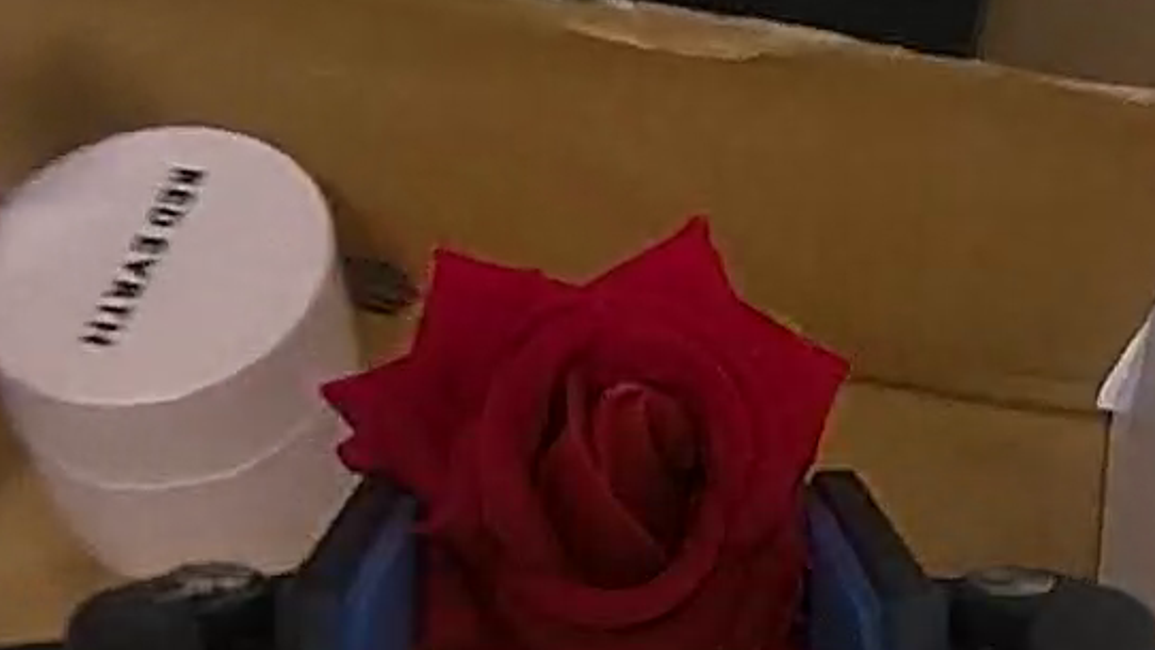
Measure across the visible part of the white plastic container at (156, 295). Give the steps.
Actual span ≈ 5.2 cm
Edge pixels: (1, 392), (352, 321)
Span in pixels = √((352 - 1)² + (392 - 321)²) = 358 px
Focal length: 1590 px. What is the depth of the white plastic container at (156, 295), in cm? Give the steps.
Distance from the camera = focal length · actual span / span in pixels = 1590 · 5.2 / 358 = 23.1 cm
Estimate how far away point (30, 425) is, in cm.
21.5
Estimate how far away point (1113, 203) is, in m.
0.229
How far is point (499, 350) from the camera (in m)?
0.145
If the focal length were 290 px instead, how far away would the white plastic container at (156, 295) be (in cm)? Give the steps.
Distance from the camera = focal length · actual span / span in pixels = 290 · 5.2 / 358 = 4.2 cm
